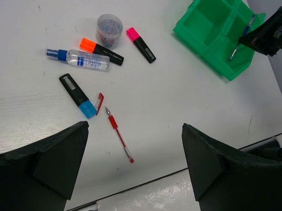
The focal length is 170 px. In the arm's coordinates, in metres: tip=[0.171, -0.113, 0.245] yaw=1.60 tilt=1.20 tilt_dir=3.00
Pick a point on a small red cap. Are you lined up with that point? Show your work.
Small red cap: pixel (99, 102)
Going straight down, the gripper lands at: (92, 144)
Gap right in the picture ≈ 0.007 m
Gap up in the picture ≈ 0.091 m
Picture right, in the arm's axes = (cos(yaw), sin(yaw)) = (cos(1.60), sin(1.60)) = (-0.029, 1.000)
Picture up, in the arm's axes = (-sin(yaw), cos(yaw)) = (-1.000, -0.029)
Move = gap right × picture right + gap up × picture up = 0.007 × (-0.029, 1.000) + 0.091 × (-1.000, -0.029) = (-0.091, 0.004) m
New position = tip + move = (0.171, -0.113) + (-0.091, 0.004) = (0.080, -0.109) m
Length of the move = √((-0.091)² + 0.004²) = 0.091 m
Lined up (within 0.02 m)? 0.091 ≥ 0.02, so no
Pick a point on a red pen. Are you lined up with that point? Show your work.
Red pen: pixel (118, 134)
Going straight down, the gripper lands at: (92, 144)
Gap right in the picture ≈ 0.053 m
Gap up in the picture ≈ 0.023 m
Picture right, in the arm's axes = (cos(yaw), sin(yaw)) = (cos(1.60), sin(1.60)) = (-0.029, 1.000)
Picture up, in the arm's axes = (-sin(yaw), cos(yaw)) = (-1.000, -0.029)
Move = gap right × picture right + gap up × picture up = 0.053 × (-0.029, 1.000) + 0.023 × (-1.000, -0.029) = (-0.025, 0.052) m
New position = tip + move = (0.171, -0.113) + (-0.025, 0.052) = (0.146, -0.061) m
Length of the move = √((-0.025)² + 0.052²) = 0.058 m
Lined up (within 0.02 m)? 0.058 ≥ 0.02, so no
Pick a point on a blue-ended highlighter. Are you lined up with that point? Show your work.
Blue-ended highlighter: pixel (77, 94)
Going straight down, the gripper lands at: (92, 144)
Gap right in the picture ≈ -0.042 m
Gap up in the picture ≈ 0.097 m
Picture right, in the arm's axes = (cos(yaw), sin(yaw)) = (cos(1.60), sin(1.60)) = (-0.029, 1.000)
Picture up, in the arm's axes = (-sin(yaw), cos(yaw)) = (-1.000, -0.029)
Move = gap right × picture right + gap up × picture up = -0.042 × (-0.029, 1.000) + 0.097 × (-1.000, -0.029) = (-0.096, -0.045) m
New position = tip + move = (0.171, -0.113) + (-0.096, -0.045) = (0.075, -0.158) m
Length of the move = √((-0.096)² + (-0.045)²) = 0.106 m
Lined up (within 0.02 m)? 0.106 ≥ 0.02, so no
